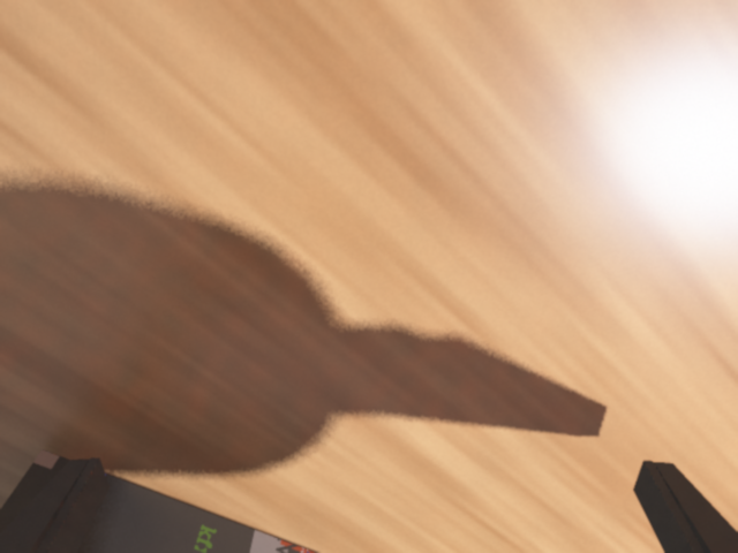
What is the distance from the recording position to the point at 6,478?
13.4cm

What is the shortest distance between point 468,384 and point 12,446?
108 millimetres

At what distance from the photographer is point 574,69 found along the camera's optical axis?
0.279 ft

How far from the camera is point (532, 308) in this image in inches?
4.21

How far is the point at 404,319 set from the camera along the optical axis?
10.9cm

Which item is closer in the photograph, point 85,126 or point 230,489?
point 85,126

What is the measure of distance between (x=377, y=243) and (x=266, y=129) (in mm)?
28

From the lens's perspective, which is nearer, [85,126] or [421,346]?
[85,126]

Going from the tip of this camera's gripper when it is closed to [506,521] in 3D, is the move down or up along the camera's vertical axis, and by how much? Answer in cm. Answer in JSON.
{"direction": "down", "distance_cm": 2.2}

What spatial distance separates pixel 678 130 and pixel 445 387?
0.065 metres

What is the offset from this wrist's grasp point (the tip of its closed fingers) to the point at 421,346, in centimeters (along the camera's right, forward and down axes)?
(1.0, 0.0, -2.6)

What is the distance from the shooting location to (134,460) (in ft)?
0.427

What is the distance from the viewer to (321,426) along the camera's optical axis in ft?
0.406

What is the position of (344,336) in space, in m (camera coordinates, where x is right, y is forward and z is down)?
(-0.005, 0.111, 0.012)

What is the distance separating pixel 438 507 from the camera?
0.448ft

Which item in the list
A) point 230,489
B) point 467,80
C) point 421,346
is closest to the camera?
point 467,80

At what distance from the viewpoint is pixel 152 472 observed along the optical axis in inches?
5.21

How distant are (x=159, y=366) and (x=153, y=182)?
0.042 metres

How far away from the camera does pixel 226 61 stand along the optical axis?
8.5 cm

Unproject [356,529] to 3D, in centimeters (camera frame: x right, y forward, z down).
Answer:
(-0.3, 14.1, 6.6)

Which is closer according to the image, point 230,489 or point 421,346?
point 421,346

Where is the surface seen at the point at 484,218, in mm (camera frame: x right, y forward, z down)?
(21, 98, -10)

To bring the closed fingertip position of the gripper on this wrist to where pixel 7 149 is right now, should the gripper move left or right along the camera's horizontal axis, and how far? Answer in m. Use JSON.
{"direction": "left", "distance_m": 0.062}

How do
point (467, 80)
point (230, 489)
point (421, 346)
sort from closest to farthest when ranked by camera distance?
point (467, 80) < point (421, 346) < point (230, 489)

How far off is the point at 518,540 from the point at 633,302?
75 mm

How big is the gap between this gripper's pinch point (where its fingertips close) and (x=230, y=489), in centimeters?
4.4

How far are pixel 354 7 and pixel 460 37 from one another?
1.7 centimetres
